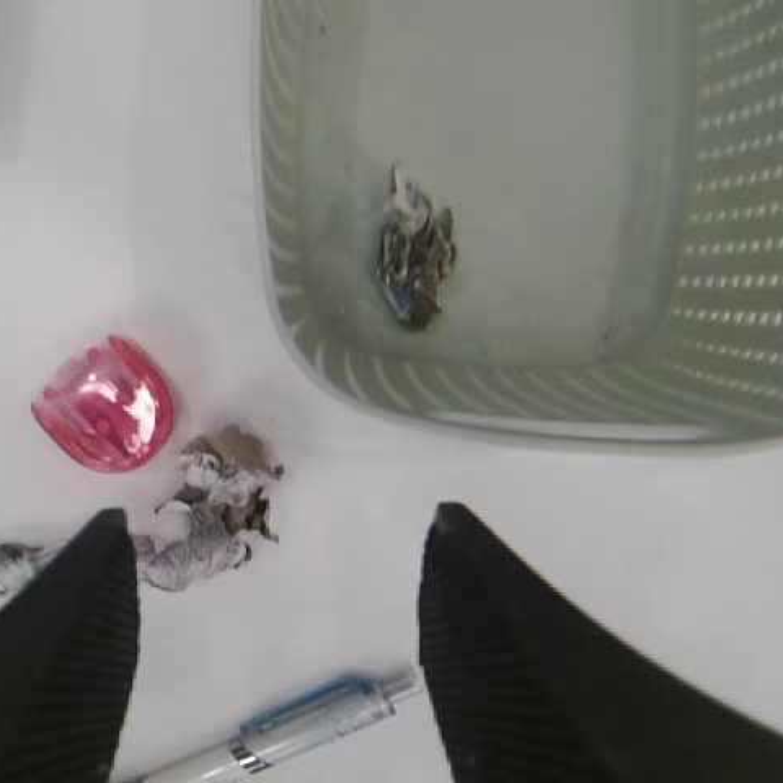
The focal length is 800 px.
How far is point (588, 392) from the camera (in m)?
0.23
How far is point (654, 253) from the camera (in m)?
0.27
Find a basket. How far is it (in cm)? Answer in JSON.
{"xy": [736, 196], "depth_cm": 24.6}
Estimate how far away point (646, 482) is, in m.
0.27
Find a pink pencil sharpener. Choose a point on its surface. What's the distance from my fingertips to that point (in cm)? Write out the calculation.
Where the fingertips would meet: pixel (274, 529), depth ≈ 12.1 cm
Pink pencil sharpener: pixel (103, 406), depth ≈ 25.0 cm
Ahead = object depth - fingertip depth = 25.0 - 12.1 = 12.9 cm
Right of the fingertips ≈ -5.5 cm
Down from the fingertips ≈ -1.1 cm
Straight-line distance = √(ahead² + right² + down²) = √(12.9² + (-5.5)² + (-1.1)²) = 14.1 cm
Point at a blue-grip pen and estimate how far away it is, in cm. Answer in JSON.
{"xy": [281, 734], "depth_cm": 25.8}
